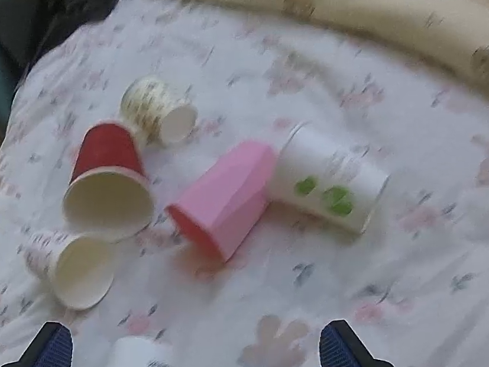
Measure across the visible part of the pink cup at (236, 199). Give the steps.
True span ≈ 5.7 cm
Edge pixels: (208, 171), (257, 221)
Apparent span = √((257 − 208)² + (221 − 171)²) = 70 px
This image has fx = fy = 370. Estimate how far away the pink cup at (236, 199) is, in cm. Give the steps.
Distance = focal length × true span / apparent span = 370 × 5.7 / 70 = 30.1 cm
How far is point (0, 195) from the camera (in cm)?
46.3
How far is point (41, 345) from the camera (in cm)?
9.8
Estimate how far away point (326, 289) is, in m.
0.26
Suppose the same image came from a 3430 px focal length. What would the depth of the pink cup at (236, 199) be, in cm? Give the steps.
Distance = focal length × true span / apparent span = 3430 × 5.7 / 70 = 279.3 cm
